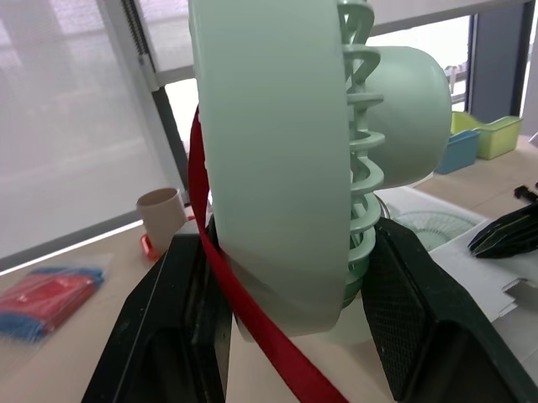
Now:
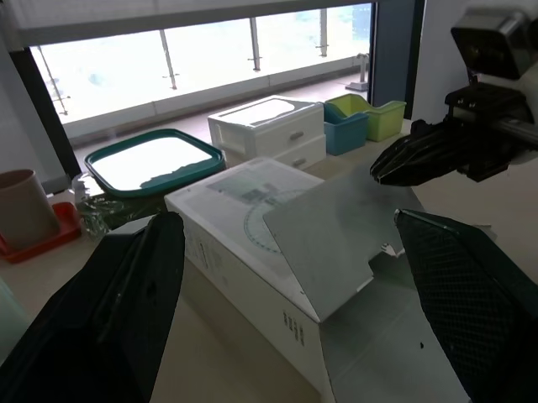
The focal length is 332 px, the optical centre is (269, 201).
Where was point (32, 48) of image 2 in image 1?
[165, 86]
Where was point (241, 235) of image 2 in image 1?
hidden
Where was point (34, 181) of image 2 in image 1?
[177, 199]
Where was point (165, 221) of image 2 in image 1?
on the gripper
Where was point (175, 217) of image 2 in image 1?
on the gripper
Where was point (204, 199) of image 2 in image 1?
hidden
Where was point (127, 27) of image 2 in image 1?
hidden
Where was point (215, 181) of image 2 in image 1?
hidden
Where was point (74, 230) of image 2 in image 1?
hidden
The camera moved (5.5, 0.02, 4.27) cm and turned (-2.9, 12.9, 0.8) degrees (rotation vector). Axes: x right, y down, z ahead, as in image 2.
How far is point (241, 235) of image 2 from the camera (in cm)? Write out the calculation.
Same point in image 1: hidden, so can't triangulate
Estimated depth ~ 30.9 cm
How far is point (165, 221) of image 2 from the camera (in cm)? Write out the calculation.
Same point in image 1: it moves with the camera, so can't triangulate
Estimated depth ~ 8.3 cm
